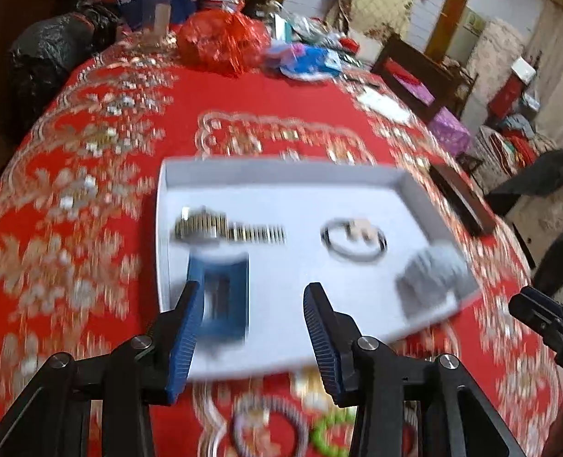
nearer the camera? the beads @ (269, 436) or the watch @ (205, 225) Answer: Looks like the beads.
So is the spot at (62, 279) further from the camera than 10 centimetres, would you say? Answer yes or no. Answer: Yes
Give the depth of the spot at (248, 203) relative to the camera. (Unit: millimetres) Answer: It's roughly 301 millimetres from the lens.
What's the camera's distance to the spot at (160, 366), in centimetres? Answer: Maybe 6.8 centimetres.
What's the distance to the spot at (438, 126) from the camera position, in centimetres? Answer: Roughly 181.6 centimetres.
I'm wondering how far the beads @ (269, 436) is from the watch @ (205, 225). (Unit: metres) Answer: My estimate is 0.188 metres.
